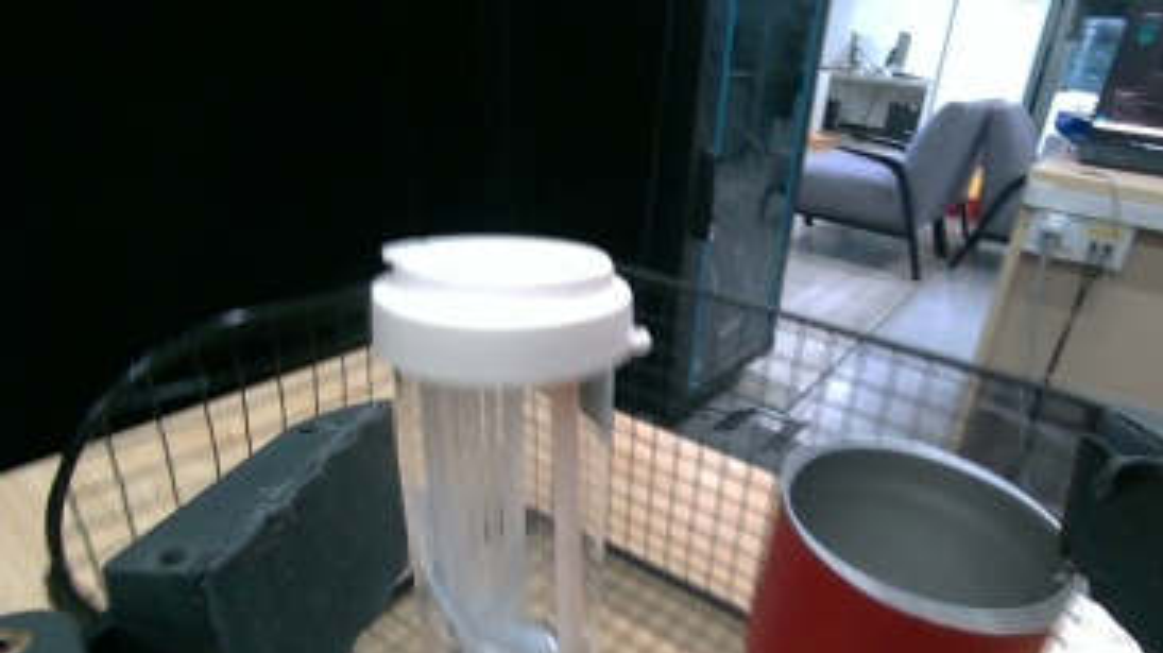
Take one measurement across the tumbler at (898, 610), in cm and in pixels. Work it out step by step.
Actual size ≈ 7.7 cm
Edge pixels: (757, 595), (1048, 627)
Size in the image = √((1048 - 757)² + (627 - 595)²) = 293 px
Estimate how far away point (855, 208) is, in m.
3.12
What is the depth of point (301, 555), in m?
0.07
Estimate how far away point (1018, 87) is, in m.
3.99
